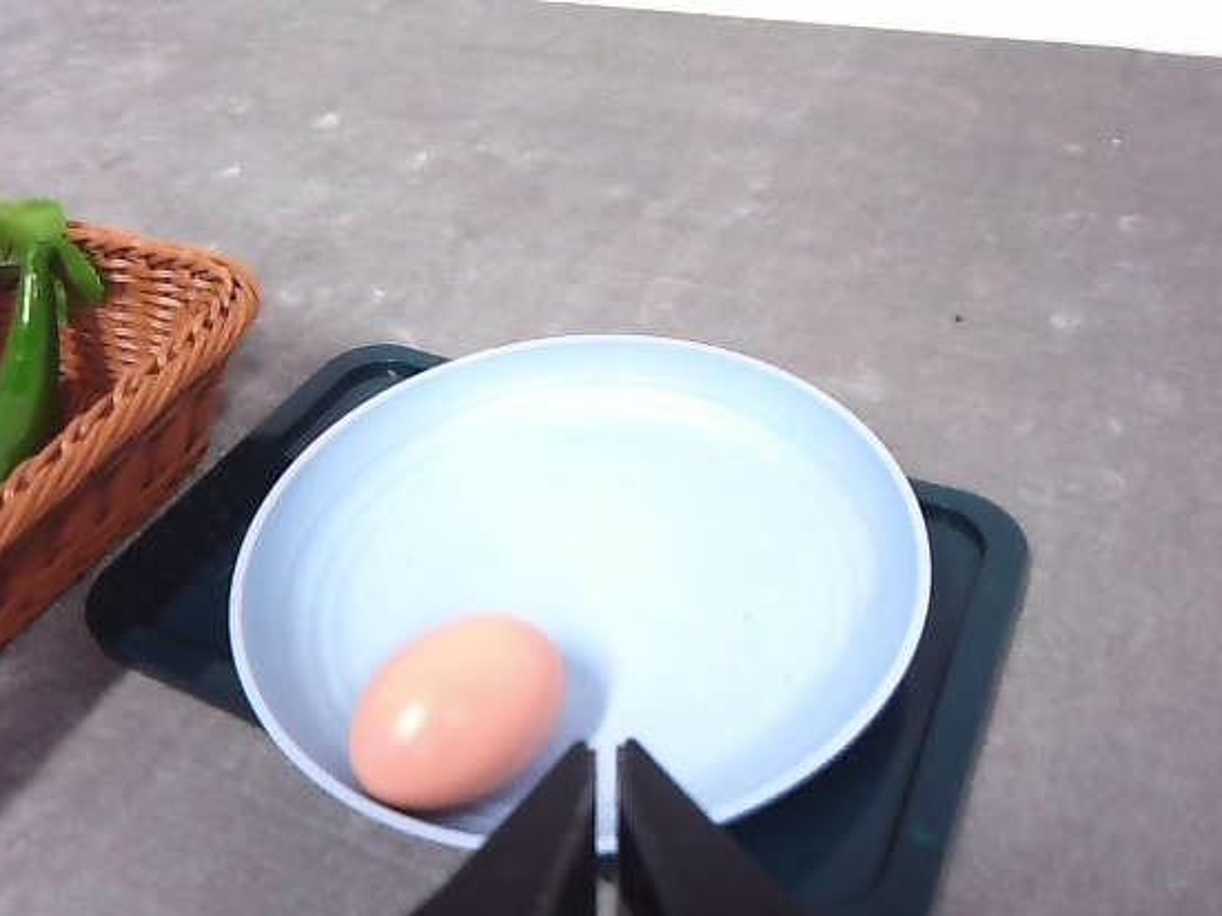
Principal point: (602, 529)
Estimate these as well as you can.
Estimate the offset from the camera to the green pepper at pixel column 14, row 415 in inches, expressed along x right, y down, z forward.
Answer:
[-7.9, -1.5, 13.5]
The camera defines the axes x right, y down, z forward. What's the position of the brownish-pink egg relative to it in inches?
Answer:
[-1.4, 1.7, 9.5]
